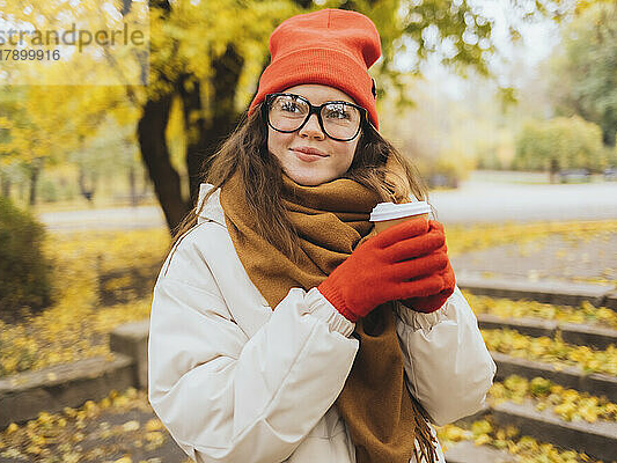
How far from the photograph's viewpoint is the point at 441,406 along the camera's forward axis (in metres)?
1.39

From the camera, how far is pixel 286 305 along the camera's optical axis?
1.15 metres

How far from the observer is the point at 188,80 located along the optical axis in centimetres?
555

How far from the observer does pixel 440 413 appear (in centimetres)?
142

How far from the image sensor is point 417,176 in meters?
1.71

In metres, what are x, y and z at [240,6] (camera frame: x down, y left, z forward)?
(-2.05, 0.62, 4.61)

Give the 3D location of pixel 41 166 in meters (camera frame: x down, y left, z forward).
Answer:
(-0.66, 2.70, 5.19)

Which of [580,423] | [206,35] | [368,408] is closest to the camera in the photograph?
[368,408]

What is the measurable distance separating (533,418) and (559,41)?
4146 millimetres

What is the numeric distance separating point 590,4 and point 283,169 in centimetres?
465

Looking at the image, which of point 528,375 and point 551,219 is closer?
point 528,375

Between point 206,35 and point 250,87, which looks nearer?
point 206,35

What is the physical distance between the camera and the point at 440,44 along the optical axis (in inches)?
277

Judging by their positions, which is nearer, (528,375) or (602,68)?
(528,375)

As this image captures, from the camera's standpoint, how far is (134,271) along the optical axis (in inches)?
283

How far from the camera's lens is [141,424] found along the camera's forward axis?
3.72 m

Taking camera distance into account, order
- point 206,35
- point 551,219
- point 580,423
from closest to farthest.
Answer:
point 580,423
point 206,35
point 551,219

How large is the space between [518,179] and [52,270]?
19.2 ft

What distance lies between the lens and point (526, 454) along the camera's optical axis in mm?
3153

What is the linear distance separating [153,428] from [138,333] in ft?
2.84

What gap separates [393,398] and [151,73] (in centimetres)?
459

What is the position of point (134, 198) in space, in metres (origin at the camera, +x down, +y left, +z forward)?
(-0.57, 3.02, 8.87)

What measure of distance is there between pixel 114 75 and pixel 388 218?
4.57 metres
